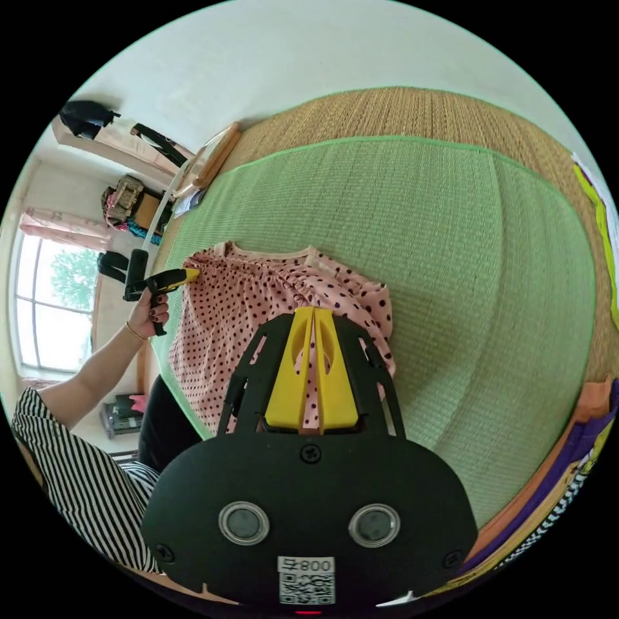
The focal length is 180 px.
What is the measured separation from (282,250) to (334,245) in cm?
9.9

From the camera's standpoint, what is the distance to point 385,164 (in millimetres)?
221

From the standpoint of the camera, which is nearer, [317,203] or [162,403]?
[317,203]

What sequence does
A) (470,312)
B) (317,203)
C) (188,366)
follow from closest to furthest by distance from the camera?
(470,312) < (317,203) < (188,366)

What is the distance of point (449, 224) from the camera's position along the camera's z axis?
6.87 inches

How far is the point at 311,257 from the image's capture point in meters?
0.257

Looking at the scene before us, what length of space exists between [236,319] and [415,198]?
1.152 feet

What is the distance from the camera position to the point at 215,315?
0.351m

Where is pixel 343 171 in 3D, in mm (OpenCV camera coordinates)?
(57, -254, 258)

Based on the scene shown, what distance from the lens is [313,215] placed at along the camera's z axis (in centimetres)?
27.9

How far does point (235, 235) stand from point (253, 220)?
0.207 feet

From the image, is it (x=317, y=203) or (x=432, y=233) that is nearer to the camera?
(x=432, y=233)

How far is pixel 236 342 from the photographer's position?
307 millimetres

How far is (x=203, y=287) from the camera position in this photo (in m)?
0.366

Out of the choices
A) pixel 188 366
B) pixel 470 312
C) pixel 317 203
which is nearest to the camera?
pixel 470 312

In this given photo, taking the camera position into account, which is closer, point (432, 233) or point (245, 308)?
point (432, 233)

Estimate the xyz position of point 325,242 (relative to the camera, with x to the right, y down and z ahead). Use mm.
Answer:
(21, -110, 263)

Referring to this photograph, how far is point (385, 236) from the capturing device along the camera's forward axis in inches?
8.58

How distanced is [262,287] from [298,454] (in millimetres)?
269

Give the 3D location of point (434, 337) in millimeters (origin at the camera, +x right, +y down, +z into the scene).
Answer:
(139, 25, 177)

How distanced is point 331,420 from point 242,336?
272 millimetres

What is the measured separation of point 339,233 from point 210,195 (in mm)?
586

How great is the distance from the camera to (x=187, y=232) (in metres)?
0.565
